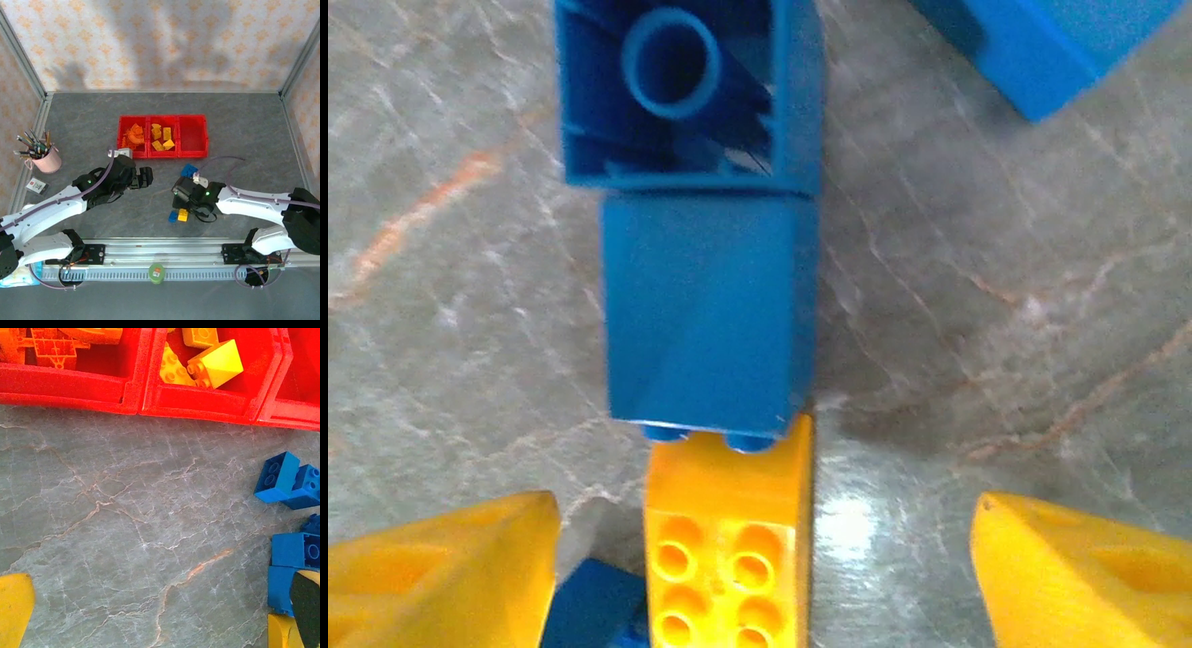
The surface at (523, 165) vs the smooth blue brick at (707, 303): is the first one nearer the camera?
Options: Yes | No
No
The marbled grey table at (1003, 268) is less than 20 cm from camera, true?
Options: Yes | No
Yes
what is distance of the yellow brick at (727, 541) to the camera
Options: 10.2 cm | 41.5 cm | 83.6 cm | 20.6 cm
10.2 cm
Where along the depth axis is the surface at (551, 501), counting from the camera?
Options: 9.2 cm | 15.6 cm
9.2 cm
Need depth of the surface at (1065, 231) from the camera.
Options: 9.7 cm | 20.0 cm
9.7 cm
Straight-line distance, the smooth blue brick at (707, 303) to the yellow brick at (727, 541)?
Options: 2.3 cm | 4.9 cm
4.9 cm
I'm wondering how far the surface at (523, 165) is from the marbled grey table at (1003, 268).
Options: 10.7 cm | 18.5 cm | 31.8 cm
10.7 cm
